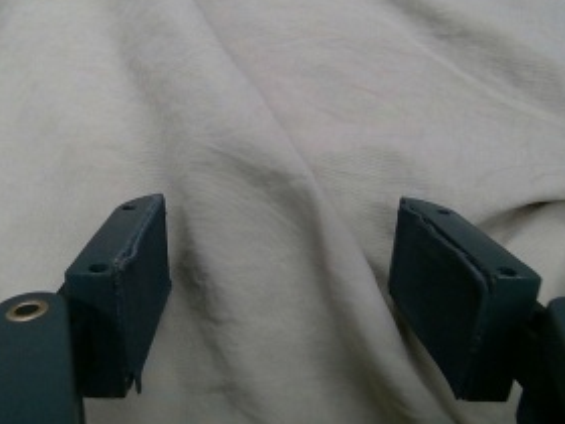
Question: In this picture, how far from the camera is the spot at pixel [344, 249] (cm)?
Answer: 12.3cm.

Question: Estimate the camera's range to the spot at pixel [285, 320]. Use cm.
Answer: 11.7cm.

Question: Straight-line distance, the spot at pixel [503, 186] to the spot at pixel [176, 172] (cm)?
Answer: 10.1cm.

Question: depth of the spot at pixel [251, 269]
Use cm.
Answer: 12.3cm.

